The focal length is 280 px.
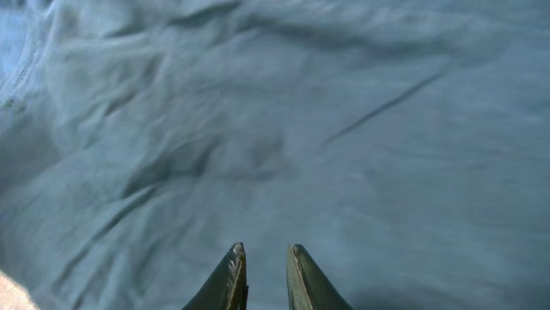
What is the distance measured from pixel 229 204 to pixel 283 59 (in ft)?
0.32

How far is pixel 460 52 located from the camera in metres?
0.15

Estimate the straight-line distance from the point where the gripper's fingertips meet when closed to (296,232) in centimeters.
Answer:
6.3

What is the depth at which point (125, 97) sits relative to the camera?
0.21m

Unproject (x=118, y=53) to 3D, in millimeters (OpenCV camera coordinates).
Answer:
(-121, -79, 218)

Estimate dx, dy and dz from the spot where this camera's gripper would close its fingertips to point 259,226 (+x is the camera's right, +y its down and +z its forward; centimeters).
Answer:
(-0.8, 0.7, 6.7)

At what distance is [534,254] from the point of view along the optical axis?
128 millimetres

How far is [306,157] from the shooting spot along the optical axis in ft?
0.54

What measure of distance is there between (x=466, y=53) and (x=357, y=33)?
0.06 m

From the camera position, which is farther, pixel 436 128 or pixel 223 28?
pixel 223 28

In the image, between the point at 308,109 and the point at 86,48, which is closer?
the point at 308,109

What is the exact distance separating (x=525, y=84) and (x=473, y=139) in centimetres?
3.8

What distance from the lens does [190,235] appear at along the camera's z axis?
0.17 meters

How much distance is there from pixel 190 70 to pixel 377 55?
4.90 inches

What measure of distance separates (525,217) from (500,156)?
0.099 ft

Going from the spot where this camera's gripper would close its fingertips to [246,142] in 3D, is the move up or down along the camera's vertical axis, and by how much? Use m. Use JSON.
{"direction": "up", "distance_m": 0.042}

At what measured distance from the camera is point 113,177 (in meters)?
0.19

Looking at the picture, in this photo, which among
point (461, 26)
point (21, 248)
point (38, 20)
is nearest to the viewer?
point (461, 26)

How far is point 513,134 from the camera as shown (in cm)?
13.8

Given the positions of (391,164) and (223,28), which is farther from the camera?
(223,28)

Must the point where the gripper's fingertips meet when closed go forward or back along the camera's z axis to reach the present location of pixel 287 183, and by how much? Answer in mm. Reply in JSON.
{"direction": "forward", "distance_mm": 69}

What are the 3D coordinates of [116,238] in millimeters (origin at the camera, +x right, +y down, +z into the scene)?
(-105, 57, 186)

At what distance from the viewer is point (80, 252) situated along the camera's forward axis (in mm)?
191

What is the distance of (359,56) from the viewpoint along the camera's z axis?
16.6cm

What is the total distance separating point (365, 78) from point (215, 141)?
100 mm

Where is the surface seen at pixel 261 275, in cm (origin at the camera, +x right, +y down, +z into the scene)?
(-0.6, 6.8, 15.6)

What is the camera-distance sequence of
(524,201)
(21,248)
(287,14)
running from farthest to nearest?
(21,248) → (287,14) → (524,201)
